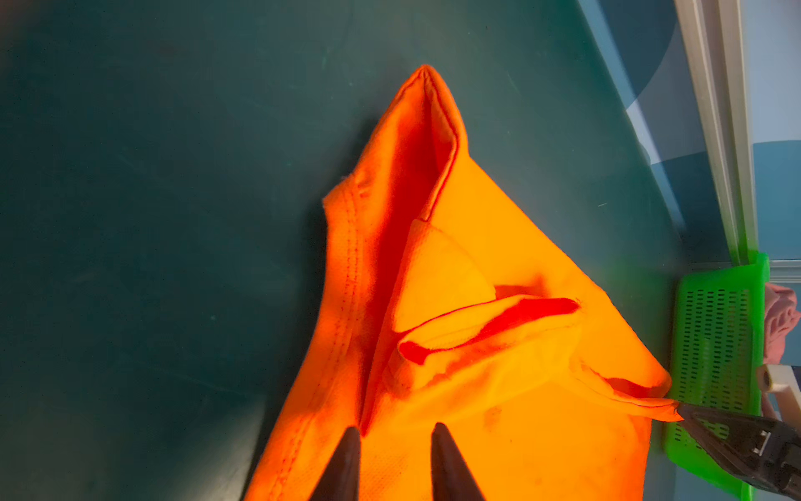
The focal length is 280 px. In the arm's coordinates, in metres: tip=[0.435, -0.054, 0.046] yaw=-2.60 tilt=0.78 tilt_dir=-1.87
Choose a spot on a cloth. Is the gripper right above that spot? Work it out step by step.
Cloth: at (468, 331)
Where the gripper would land: (356, 403)
Error right in the picture ~ 0.061 m
Error up in the picture ~ 0.020 m
Picture right, in the arm's axes = (cos(yaw), sin(yaw)) = (cos(-2.60), sin(-2.60)) = (-0.857, -0.516)
Picture up, in the arm's axes = (-sin(yaw), cos(yaw)) = (0.516, -0.857)
Move = error right * picture right + error up * picture up = 0.061 * (-0.857, -0.516) + 0.020 * (0.516, -0.857) = (-0.042, -0.049) m
Goal = tip + move = (0.435, -0.054) + (-0.042, -0.049) = (0.393, -0.103) m
Length of the move = sqrt((-0.042)**2 + (-0.049)**2) = 0.065 m
Lined up (within 0.02 m)? 0.065 >= 0.02, so no
